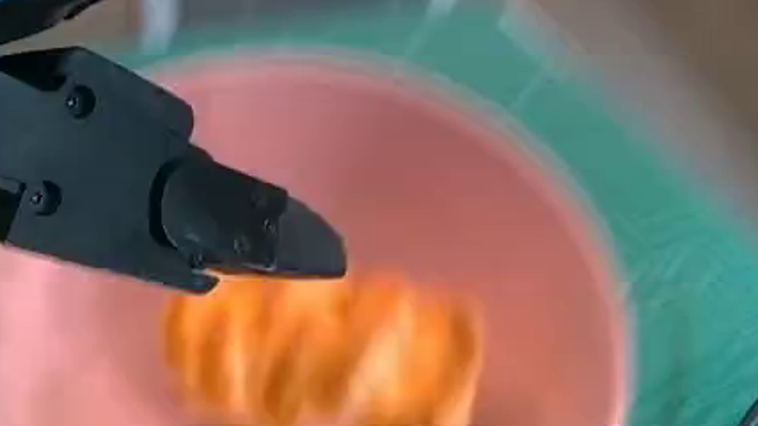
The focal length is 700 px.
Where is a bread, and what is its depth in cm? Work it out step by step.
Pixel: (354, 373)
Endpoints: (167, 308), (472, 403)
Size in pixels = sqrt((472 - 167)^2 + (403 - 308)^2) = 319 px
Real size: about 10.1 cm
Depth = focal length * real size / size in pixels = 700 * 10.1 / 319 = 22.2 cm
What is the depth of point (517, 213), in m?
0.244
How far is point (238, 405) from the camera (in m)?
0.207
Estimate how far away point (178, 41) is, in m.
0.421
